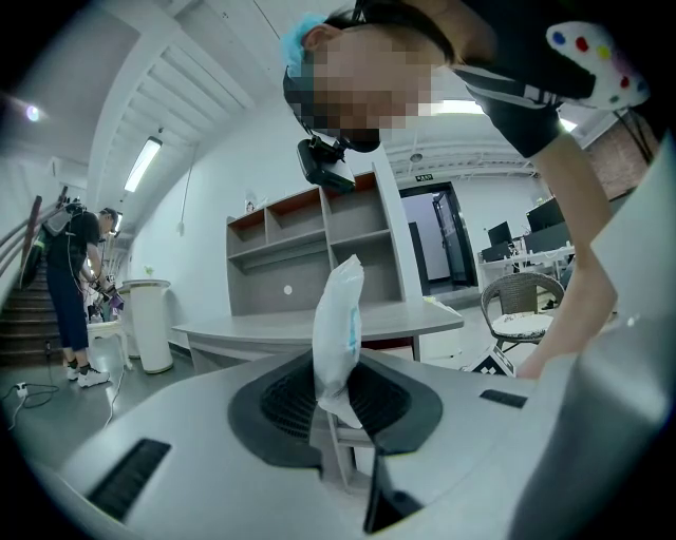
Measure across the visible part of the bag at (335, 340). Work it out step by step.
Actual span ≈ 2.8 cm
Edges: (312, 340), (360, 341)
Span in the image = √((360 − 312)² + (341 − 340)²) = 48 px
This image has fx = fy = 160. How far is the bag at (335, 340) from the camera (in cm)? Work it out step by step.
Depth = focal length × actual span / span in the image = 160 × 2.8 / 48 = 9.3 cm
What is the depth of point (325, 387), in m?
0.091
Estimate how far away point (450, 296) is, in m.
2.823
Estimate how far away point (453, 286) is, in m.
3.339
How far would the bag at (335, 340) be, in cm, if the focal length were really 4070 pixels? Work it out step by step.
Depth = focal length × actual span / span in the image = 4070 × 2.8 / 48 = 237.4 cm
